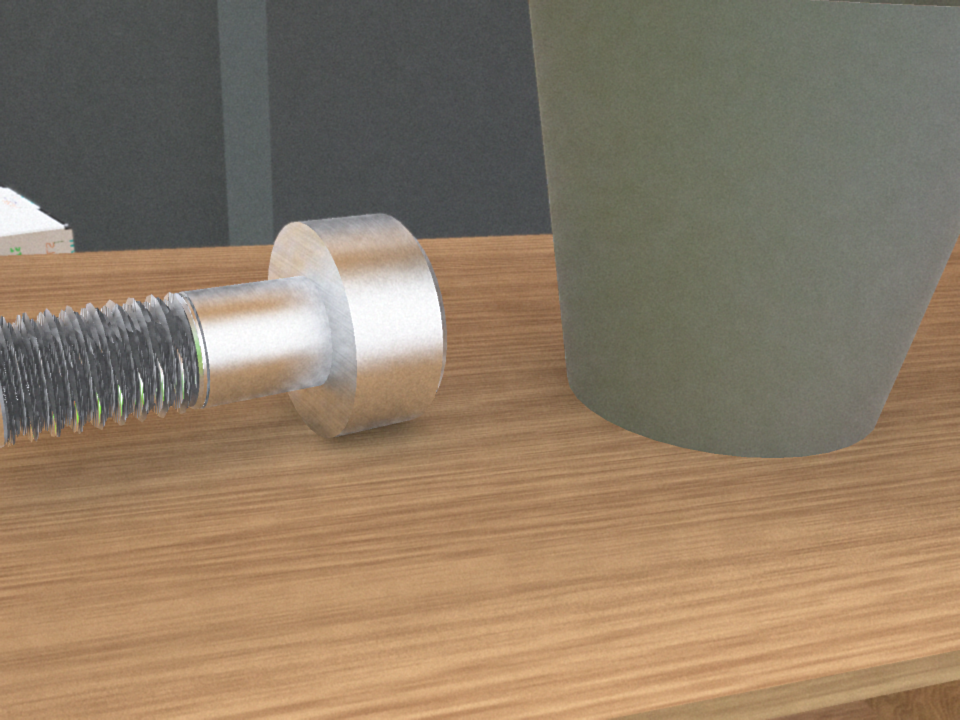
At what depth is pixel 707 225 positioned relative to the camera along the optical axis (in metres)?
0.16

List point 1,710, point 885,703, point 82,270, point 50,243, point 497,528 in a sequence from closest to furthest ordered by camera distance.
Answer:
point 1,710
point 497,528
point 82,270
point 50,243
point 885,703

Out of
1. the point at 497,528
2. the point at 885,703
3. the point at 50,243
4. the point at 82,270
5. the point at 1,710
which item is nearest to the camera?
the point at 1,710

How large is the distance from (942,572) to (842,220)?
55 millimetres

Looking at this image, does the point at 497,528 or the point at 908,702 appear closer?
the point at 497,528

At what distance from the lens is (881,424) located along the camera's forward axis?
0.19 metres

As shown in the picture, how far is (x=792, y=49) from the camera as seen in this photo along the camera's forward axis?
14.1cm

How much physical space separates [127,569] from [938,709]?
353 millimetres

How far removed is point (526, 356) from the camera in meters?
0.22

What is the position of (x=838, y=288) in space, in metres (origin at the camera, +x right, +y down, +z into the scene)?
(0.058, -0.012, 0.161)

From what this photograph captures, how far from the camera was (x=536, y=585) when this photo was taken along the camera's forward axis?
0.14 m

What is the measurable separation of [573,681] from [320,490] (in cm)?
5.7

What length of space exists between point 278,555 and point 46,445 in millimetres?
55

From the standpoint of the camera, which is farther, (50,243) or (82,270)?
(50,243)

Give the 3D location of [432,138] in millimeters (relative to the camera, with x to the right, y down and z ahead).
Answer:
(-60, -279, 1253)

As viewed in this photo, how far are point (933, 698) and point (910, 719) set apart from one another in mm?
19

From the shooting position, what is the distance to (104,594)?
0.13 m

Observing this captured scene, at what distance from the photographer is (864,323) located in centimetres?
16.6

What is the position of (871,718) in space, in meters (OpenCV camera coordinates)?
(0.165, 0.151, 0.419)

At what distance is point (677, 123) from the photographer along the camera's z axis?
0.499 ft

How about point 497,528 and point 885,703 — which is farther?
point 885,703

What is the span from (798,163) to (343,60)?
42.07 inches

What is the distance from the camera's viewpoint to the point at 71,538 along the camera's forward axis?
0.14 m
